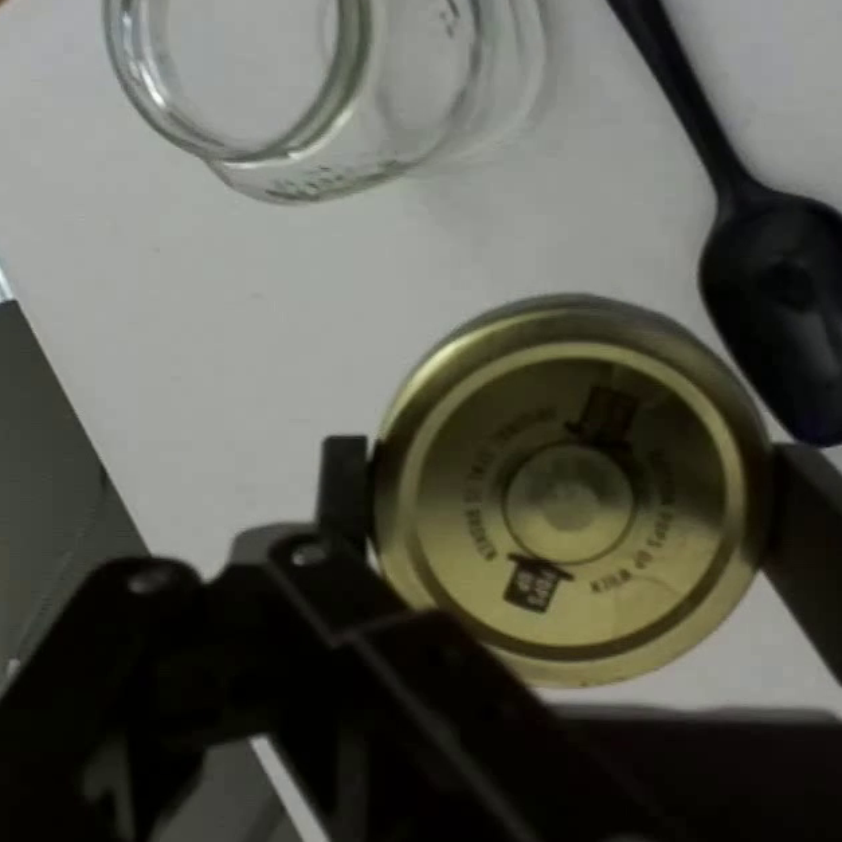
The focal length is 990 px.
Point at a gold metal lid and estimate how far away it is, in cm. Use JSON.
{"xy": [572, 485], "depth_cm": 15.4}
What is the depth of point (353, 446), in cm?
15.3
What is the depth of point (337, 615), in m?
0.108
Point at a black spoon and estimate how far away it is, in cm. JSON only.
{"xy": [792, 286], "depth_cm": 32.7}
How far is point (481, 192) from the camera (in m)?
0.377
